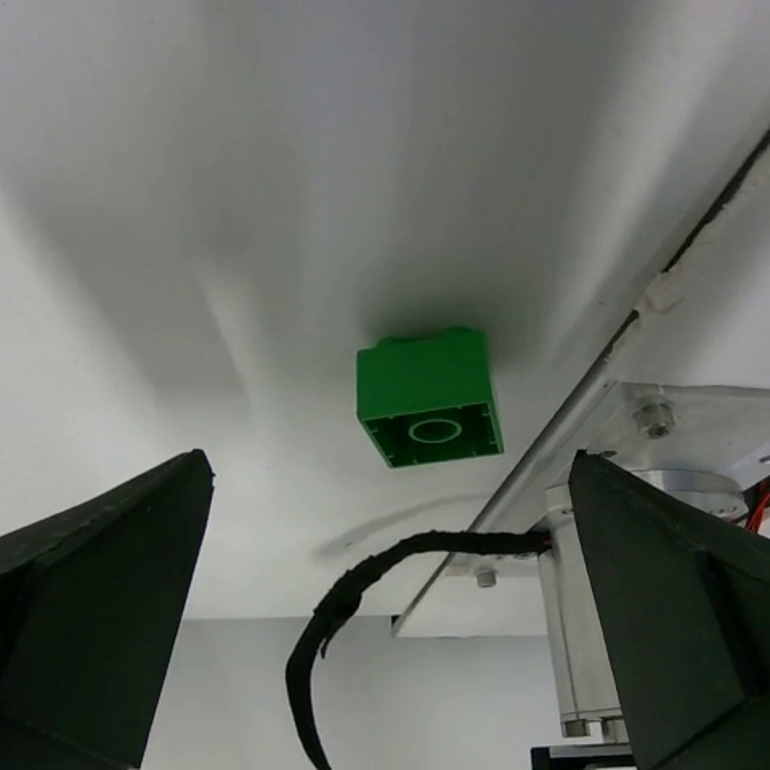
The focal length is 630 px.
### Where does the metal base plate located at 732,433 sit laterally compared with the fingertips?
That's 93 mm right.

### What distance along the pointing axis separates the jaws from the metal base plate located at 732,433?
Approximately 17 mm.

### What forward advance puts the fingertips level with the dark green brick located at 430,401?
Roughly 7 mm.

